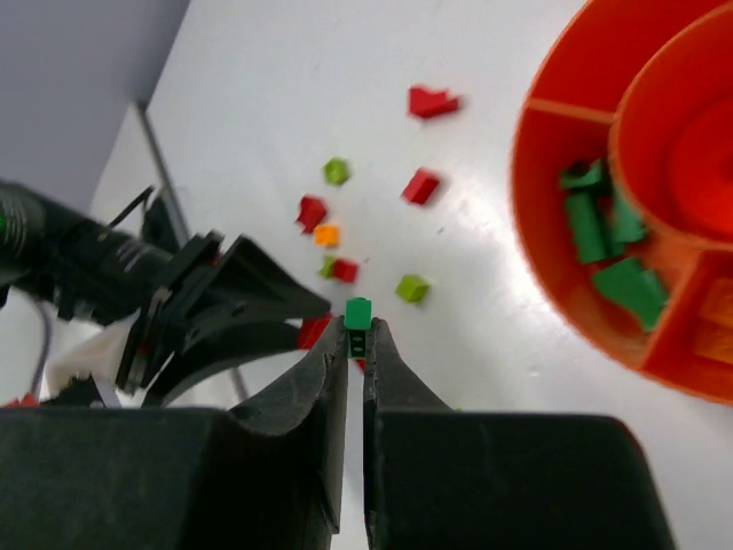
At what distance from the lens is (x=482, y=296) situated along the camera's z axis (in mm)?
286

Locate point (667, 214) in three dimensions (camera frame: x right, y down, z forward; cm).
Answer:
(10.2, -2.0, 15.6)

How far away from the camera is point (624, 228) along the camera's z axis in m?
0.191

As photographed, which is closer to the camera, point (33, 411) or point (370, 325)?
point (33, 411)

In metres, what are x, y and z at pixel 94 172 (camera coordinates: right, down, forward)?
(-0.485, -0.172, 0.769)

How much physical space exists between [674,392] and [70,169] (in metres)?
0.872

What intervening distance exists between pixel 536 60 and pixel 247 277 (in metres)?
0.221

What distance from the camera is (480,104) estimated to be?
28.9 cm

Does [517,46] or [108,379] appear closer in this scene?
[108,379]

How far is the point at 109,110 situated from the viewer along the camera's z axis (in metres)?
0.695

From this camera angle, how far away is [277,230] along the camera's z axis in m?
0.436

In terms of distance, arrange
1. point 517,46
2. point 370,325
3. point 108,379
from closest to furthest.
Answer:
point 370,325 → point 108,379 → point 517,46

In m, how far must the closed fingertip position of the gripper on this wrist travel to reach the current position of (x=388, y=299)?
0.190

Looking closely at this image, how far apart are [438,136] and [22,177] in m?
0.737

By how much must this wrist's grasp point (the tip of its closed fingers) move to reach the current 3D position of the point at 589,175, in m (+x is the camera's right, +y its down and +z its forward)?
(0.095, -0.059, 0.038)

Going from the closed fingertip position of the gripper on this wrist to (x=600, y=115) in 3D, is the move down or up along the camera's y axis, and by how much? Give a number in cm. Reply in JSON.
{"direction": "up", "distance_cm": 7.2}

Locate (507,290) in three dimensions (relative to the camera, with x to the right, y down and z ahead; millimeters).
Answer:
(81, 11, 274)

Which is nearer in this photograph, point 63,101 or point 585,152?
point 585,152

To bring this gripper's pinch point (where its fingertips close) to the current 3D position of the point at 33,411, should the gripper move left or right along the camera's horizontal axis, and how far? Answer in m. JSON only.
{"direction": "left", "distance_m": 0.021}

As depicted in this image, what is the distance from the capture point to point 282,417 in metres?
0.071

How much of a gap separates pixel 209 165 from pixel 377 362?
1.630 ft

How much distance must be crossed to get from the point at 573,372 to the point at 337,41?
0.320 meters

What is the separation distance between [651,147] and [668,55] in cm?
3.5

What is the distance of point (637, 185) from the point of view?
136 millimetres

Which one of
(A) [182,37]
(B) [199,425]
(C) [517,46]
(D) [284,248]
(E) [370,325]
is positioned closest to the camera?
(B) [199,425]

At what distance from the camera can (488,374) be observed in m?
0.282

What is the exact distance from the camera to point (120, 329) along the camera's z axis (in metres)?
0.234
